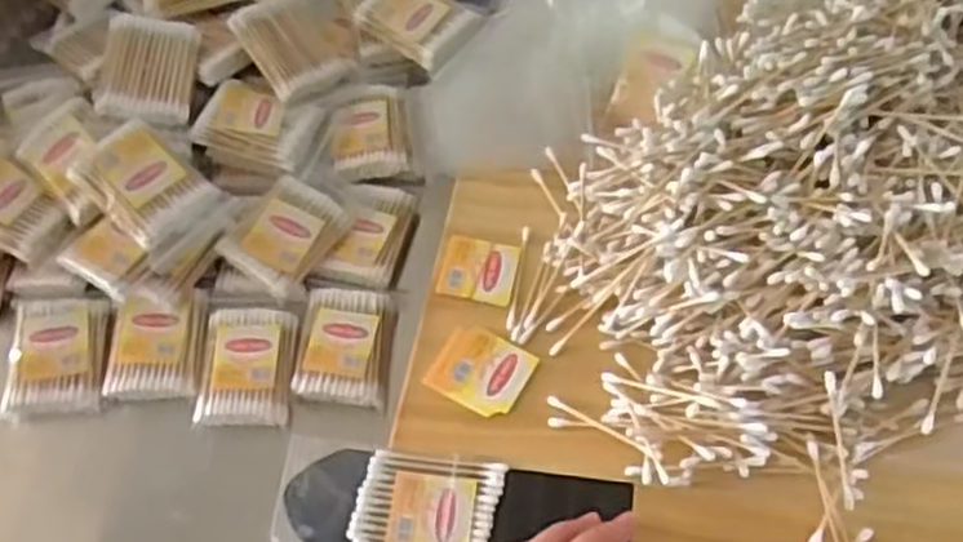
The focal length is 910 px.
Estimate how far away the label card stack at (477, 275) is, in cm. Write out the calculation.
Opposite edges: (439, 262), (515, 278)
True size ≈ 4.7 cm
Apparent size = √((515 − 439)² + (278 − 262)²) = 78 px
Distance from the camera = focal length × true size / apparent size = 910 × 4.7 / 78 = 54.8 cm
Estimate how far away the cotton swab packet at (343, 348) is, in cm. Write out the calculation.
Opposite edges: (355, 289), (338, 404)
True size ≈ 7.3 cm
Apparent size = √((355 − 338)² + (404 − 289)²) = 116 px
Distance from the camera = focal length × true size / apparent size = 910 × 7.3 / 116 = 57.3 cm
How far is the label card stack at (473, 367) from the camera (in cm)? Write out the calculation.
Opposite edges: (441, 348), (520, 395)
True size ≈ 5.2 cm
Apparent size = √((520 − 441)² + (395 − 348)²) = 92 px
Distance from the camera = focal length × true size / apparent size = 910 × 5.2 / 92 = 51.4 cm
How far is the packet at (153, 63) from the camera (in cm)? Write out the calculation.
Opposite edges: (156, 18), (140, 118)
True size ≈ 6.8 cm
Apparent size = √((156 − 140)² + (118 − 18)²) = 101 px
Distance from the camera = focal length × true size / apparent size = 910 × 6.8 / 101 = 61.3 cm
